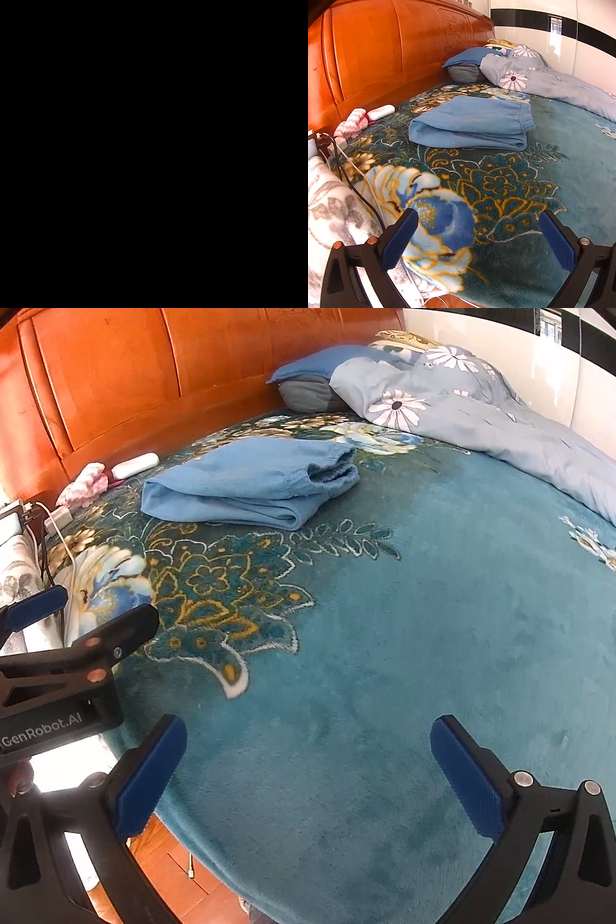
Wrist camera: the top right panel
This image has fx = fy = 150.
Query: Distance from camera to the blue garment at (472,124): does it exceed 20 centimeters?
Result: Yep.
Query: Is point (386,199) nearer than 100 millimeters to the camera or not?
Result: Nope.
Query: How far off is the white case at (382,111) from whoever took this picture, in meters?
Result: 0.407 meters or so.
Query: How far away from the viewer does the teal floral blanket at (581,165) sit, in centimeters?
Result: About 20.5 centimeters.
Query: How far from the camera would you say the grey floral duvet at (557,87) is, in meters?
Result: Estimated at 0.492 meters.
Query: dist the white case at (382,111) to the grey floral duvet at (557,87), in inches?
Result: 27.7 inches
